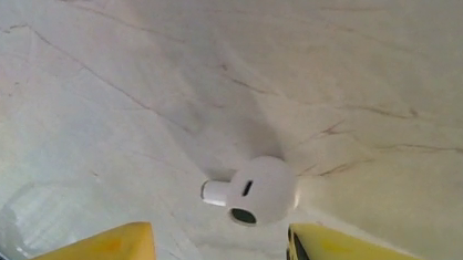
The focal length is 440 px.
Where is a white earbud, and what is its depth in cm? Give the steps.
Location: (258, 196)
Edges: (227, 208), (295, 175)
Size in pixels = sqrt((295 - 227)^2 + (208 - 175)^2) = 76 px
Physical size: about 1.7 cm
Distance from the camera = focal length * physical size / size in pixels = 440 * 1.7 / 76 = 9.8 cm
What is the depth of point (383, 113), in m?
0.076
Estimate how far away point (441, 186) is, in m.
0.077
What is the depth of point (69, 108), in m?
0.141
